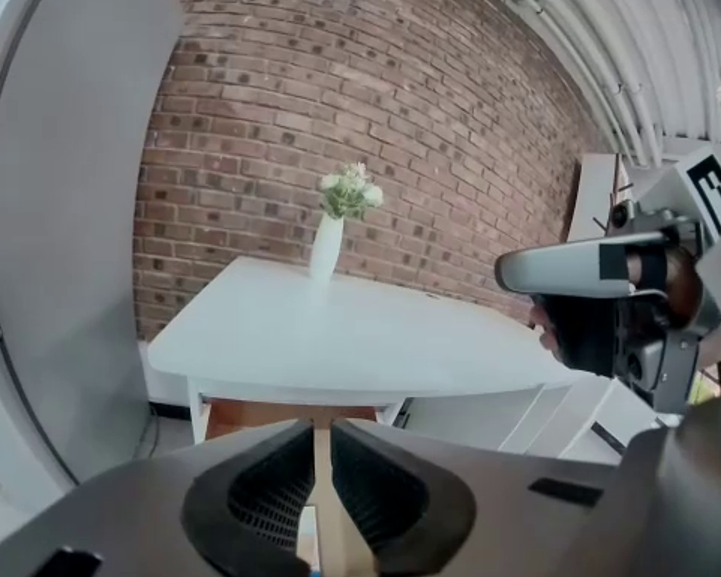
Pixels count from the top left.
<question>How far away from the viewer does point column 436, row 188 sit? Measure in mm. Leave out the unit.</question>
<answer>878</answer>
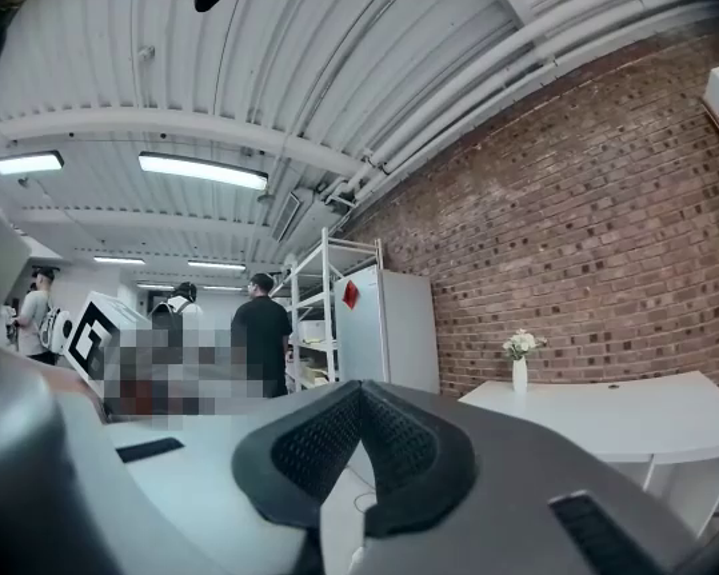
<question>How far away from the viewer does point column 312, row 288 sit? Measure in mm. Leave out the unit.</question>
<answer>3446</answer>
